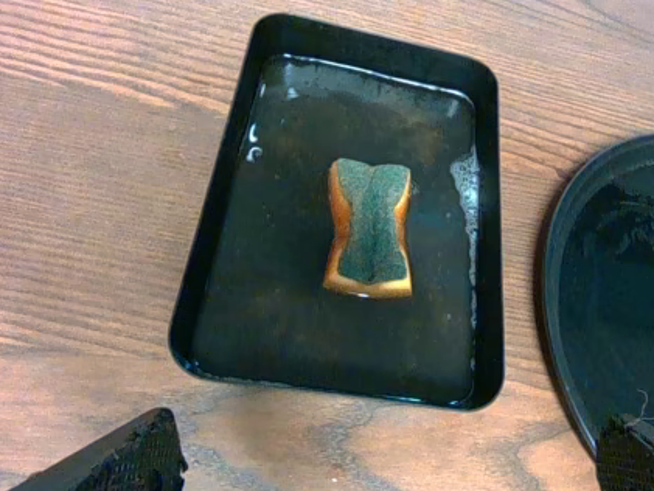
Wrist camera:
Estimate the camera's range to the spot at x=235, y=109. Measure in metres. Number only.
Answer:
0.341
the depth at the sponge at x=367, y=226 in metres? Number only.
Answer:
0.321
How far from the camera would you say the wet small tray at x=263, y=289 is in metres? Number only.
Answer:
0.325
